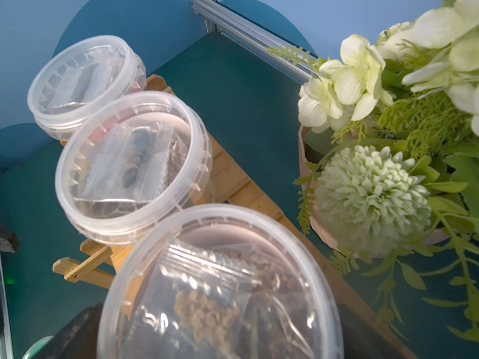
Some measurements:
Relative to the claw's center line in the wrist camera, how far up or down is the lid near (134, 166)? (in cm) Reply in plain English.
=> Looking through the wrist camera, the vertical separation between the gripper's forward line and the lid near (134, 166) is 4.2 centimetres up.
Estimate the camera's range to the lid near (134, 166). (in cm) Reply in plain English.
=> The lid near (134, 166) has a depth from the camera of 11.2 centimetres.
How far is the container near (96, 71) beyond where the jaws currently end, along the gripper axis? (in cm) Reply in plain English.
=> In the gripper's forward direction, the gap from the tips to the container near (96, 71) measures 10.0 centimetres.
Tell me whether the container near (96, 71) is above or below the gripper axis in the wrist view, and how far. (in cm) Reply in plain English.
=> For the arm to point straight at the container near (96, 71), its up/down shift in the gripper's own frame is 7.3 centimetres up.
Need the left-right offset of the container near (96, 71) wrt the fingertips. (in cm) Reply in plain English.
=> For the fingers to line up with the container near (96, 71), the hand should shift 7.1 centimetres to the left.
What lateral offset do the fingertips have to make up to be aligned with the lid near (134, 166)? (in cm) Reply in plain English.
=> The lateral shift required before the jaws line up with the lid near (134, 166) is 3.5 centimetres to the left.
